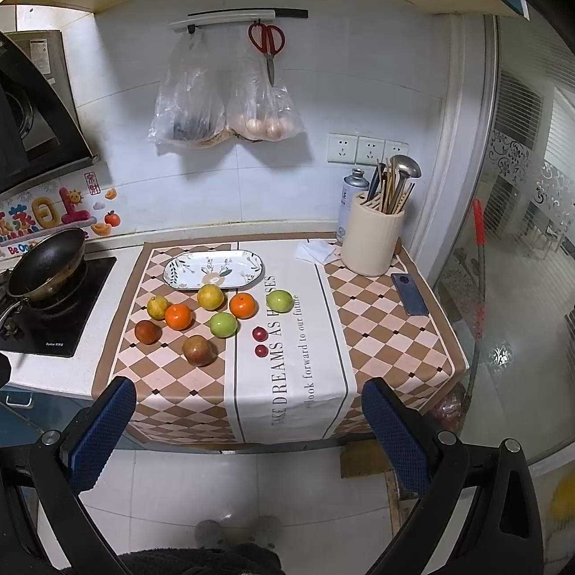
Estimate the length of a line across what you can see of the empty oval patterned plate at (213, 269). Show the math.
True span ~ 27.9 cm
Edge pixels: (164, 270), (261, 269)
Span in the image = sqrt((261 - 164)**2 + (270 - 269)**2) = 97 px
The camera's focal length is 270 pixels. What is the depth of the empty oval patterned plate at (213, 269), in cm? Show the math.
Distance = focal length * true span / span in the image = 270 * 27.9 / 97 = 77.7 cm
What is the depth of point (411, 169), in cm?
53.8
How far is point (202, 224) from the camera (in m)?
0.873
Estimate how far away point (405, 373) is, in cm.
51.2
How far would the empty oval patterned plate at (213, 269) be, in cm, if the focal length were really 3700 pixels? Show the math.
Distance = focal length * true span / span in the image = 3700 * 27.9 / 97 = 1064.2 cm
